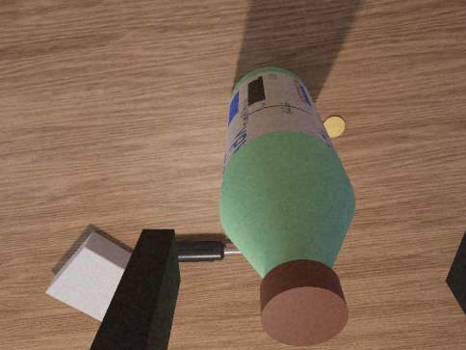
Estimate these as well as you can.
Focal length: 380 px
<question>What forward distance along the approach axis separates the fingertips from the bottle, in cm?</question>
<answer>The bottle is 6.0 cm ahead.</answer>
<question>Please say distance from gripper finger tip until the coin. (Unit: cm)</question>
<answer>approx 24.7 cm</answer>
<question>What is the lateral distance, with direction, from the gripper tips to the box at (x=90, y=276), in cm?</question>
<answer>16.8 cm to the left, more or less.</answer>
